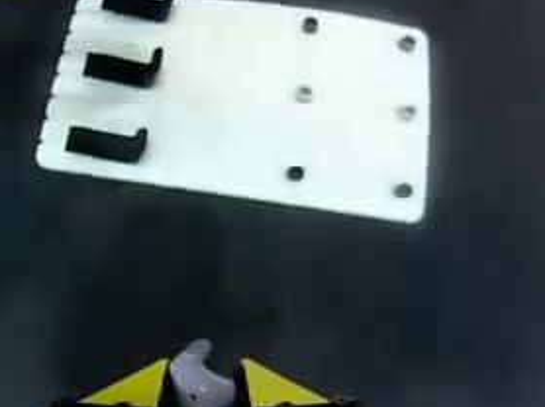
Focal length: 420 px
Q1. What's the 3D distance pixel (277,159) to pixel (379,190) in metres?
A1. 0.076

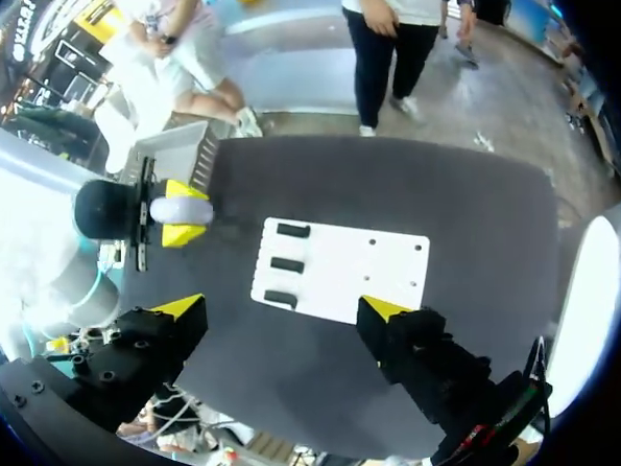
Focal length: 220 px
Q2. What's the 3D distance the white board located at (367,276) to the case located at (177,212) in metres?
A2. 0.289

